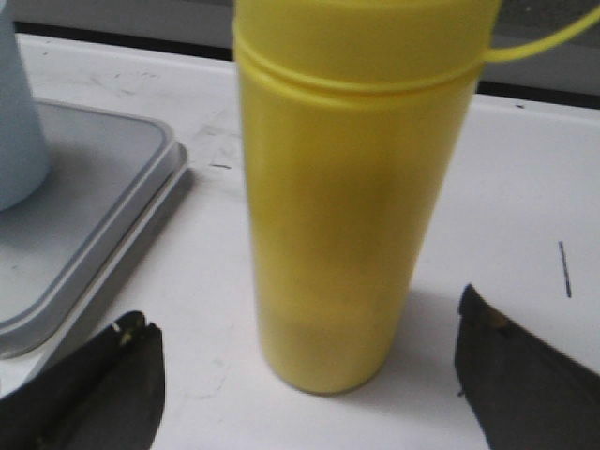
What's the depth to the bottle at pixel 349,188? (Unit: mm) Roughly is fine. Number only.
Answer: 118
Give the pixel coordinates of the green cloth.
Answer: no green cloth visible
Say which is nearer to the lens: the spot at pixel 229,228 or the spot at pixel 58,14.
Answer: spot at pixel 229,228
